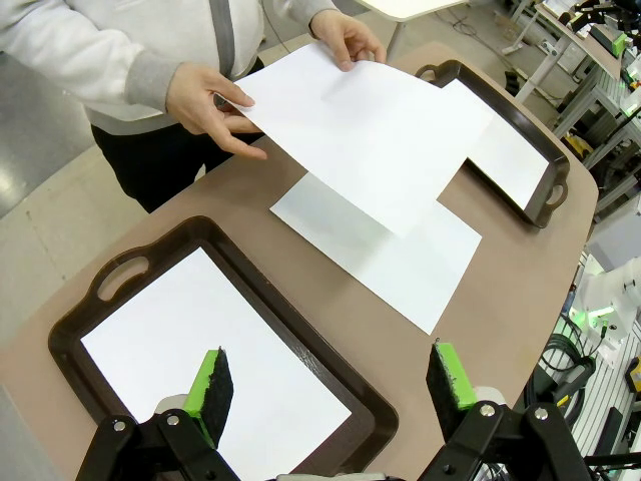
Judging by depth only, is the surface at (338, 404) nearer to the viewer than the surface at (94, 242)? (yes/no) Yes
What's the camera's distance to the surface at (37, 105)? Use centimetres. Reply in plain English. Looking through the camera, the surface at (37, 105) is about 155.2 centimetres away.
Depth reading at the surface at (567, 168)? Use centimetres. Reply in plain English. The distance between the lens and the surface at (567, 168) is 68.8 centimetres.
